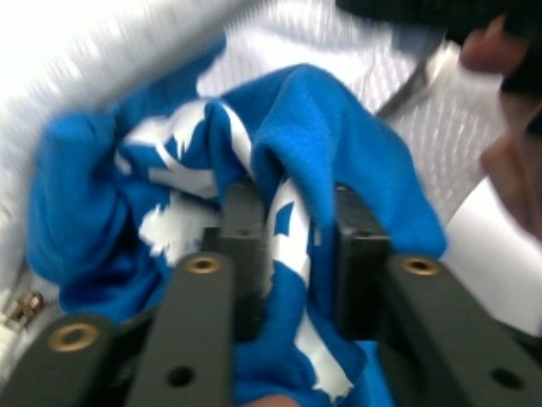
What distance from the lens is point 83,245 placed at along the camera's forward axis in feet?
0.312

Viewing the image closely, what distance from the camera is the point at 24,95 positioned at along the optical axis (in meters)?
0.107

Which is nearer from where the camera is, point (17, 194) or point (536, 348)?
point (536, 348)

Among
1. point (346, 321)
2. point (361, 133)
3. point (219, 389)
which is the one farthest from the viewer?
point (361, 133)

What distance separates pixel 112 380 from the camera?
0.059m

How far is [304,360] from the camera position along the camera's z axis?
3.49 inches

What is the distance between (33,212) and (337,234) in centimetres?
7.9

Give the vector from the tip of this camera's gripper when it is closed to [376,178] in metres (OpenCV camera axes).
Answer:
(0.029, -0.014, 0.003)

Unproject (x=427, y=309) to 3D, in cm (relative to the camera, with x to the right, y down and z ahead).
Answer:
(2.6, 1.8, 6.4)

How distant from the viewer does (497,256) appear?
0.253 metres

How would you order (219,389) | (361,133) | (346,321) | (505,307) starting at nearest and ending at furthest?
(219,389)
(346,321)
(361,133)
(505,307)

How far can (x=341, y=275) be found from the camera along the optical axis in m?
0.082

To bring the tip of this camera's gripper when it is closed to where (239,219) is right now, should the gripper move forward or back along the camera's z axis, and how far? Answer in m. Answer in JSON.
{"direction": "back", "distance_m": 0.027}

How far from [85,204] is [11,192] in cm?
4.3

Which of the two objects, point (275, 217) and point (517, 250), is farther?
point (517, 250)

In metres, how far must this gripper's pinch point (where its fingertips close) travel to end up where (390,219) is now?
0.033

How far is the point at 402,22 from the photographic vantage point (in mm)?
108

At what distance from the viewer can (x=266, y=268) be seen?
8.5 cm

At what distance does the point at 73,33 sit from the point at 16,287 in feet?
0.262

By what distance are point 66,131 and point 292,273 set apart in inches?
2.87

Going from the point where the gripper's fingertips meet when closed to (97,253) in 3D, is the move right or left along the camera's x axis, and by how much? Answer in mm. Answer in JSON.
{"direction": "left", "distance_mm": 52}

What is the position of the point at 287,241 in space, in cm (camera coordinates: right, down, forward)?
(0.4, 0.9, 8.5)

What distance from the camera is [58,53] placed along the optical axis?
10.6cm

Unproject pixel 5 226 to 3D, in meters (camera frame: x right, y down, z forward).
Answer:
(-0.089, 0.008, 0.118)

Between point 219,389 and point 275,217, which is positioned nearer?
point 219,389

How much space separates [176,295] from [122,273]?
0.169 feet
